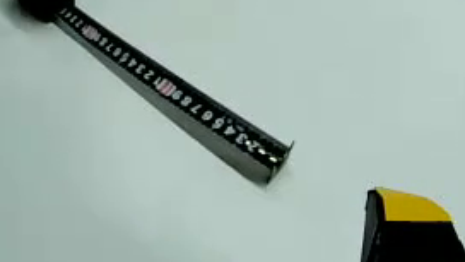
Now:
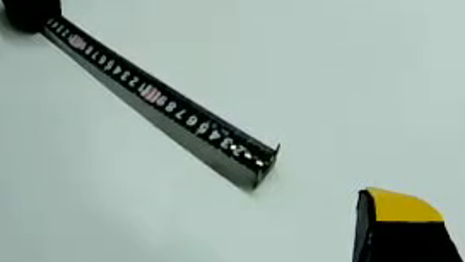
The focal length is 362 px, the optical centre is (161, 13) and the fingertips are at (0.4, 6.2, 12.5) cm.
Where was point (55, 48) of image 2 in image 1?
[68, 38]
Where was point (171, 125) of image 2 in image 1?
[186, 119]
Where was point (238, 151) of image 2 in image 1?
[252, 147]
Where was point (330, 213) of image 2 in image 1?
[340, 212]
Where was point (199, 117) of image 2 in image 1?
[214, 112]
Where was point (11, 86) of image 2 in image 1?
[22, 75]
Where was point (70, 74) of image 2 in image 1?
[83, 65]
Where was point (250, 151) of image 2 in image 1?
[264, 147]
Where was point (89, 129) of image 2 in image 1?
[98, 121]
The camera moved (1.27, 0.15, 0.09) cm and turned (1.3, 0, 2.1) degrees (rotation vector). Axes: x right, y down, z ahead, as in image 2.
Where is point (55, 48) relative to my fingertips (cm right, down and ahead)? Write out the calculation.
Match in image 1: (68, 38)
Lens distortion: too large to triangulate
Estimated depth ≈ 32.6 cm
Right of the camera ≈ -9.9 cm
Down from the camera ≈ 3.3 cm
From the fingertips = (right, down, depth) - fingertips = (-9.9, 3.3, 32.6) - (0.4, 6.2, 12.5) = (-10.3, -2.9, 20.1) cm
Between the fingers? no
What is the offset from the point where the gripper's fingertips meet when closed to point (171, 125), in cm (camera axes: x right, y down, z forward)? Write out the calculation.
Match in image 1: (186, 119)
Lens distortion: small
Corrected for the turn = (186, 119) rotated by (-1.3, 0, -2.1) degrees = (190, 127)
Disparity in x = 190 - 171 = 19 px
Pixels from centre = 190 - 161 = 29 px
Depth = (focal length × move right - pixels from centre × move ahead) / disparity = (362 × 1.27 - 29 × 0.09) / 19 = (459.74 - 2.61) / 19 = 457.13 / 19 = 24.1 cm
Right of the camera ≈ 0.7 cm
Down from the camera ≈ 7.7 cm
From the fingertips = (right, down, depth) - fingertips = (0.7, 7.7, 24.1) - (0.4, 6.2, 12.5) = (0.3, 1.5, 11.6) cm
Between the fingers? no
